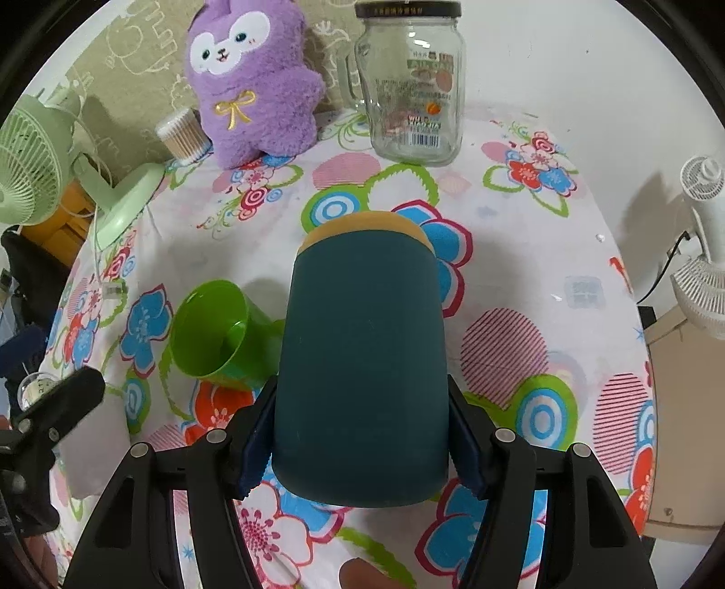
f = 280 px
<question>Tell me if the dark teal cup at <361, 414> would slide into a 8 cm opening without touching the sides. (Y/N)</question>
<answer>Y</answer>
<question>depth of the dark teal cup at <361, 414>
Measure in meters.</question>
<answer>0.077 m</answer>
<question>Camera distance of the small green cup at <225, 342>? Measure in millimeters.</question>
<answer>162 mm</answer>
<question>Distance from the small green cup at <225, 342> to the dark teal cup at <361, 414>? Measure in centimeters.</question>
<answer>12.1 cm</answer>
